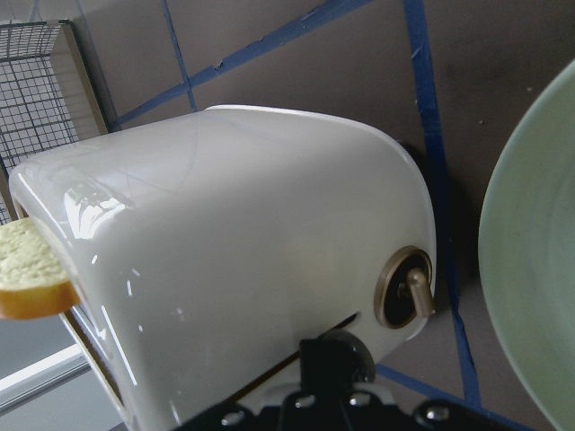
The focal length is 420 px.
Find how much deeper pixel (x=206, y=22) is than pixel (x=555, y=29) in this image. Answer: 17.5 centimeters farther.
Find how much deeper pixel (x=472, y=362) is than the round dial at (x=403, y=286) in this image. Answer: 4.5 centimeters farther.
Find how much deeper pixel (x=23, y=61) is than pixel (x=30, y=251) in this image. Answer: 48.8 centimeters farther.
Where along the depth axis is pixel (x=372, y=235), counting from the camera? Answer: It's about 17.8 centimeters away.
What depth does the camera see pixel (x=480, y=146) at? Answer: 18.6 centimeters.
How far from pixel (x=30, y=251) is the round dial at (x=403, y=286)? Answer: roughly 17.9 centimeters
